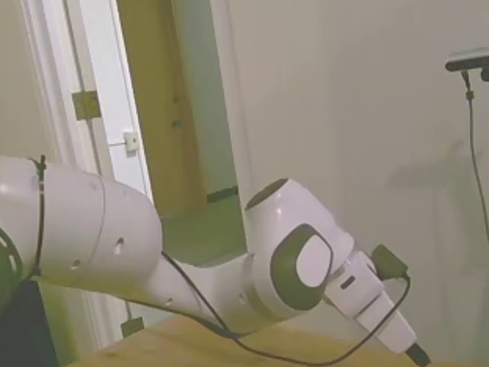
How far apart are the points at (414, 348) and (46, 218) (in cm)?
54.8
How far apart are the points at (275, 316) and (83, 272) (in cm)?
24.9
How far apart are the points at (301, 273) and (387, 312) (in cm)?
13.1
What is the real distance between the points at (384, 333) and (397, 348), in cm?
2.7
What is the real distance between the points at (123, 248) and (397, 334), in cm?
36.8
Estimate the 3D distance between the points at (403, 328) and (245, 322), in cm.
19.4
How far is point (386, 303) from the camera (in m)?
0.754
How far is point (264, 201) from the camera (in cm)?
74.3
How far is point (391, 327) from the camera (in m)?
0.757
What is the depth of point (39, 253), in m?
0.518
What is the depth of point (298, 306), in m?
0.701
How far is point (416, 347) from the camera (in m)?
0.867
